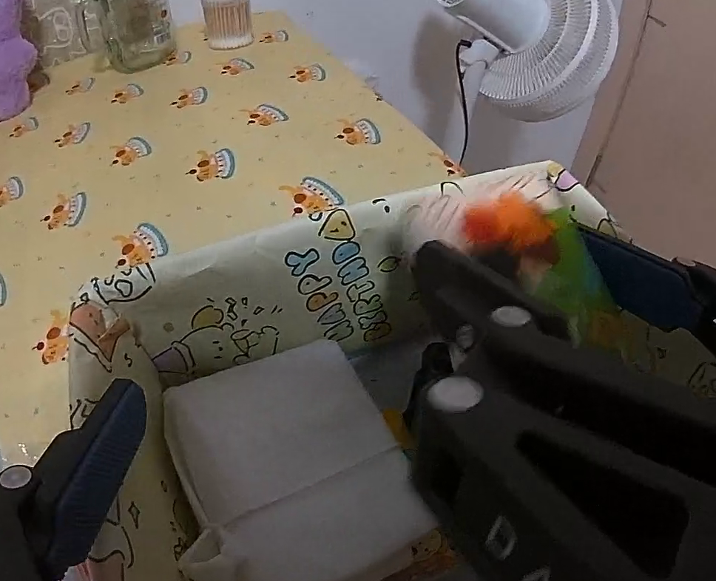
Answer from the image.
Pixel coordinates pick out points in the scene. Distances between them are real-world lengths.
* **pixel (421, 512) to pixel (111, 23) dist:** 51 cm
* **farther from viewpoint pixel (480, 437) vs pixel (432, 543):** pixel (432, 543)
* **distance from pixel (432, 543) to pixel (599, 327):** 9 cm
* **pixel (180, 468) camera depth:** 13 cm
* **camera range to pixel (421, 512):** 13 cm
